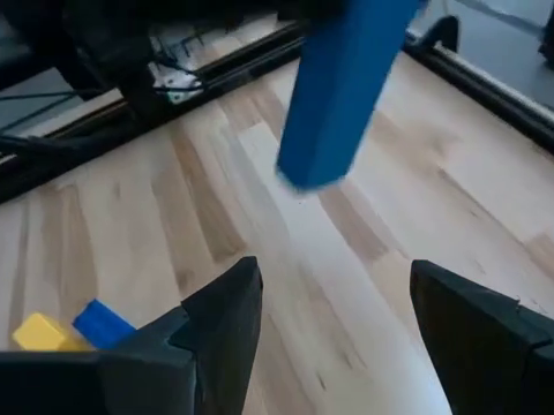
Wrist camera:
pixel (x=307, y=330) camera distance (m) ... 0.329
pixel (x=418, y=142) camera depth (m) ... 0.420
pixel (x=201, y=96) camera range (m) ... 0.587
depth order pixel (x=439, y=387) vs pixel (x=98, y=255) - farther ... pixel (x=98, y=255)
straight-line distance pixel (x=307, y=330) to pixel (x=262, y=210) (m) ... 0.150
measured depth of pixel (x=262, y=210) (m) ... 0.427
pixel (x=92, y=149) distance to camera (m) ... 0.578
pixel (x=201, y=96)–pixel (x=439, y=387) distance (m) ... 0.501
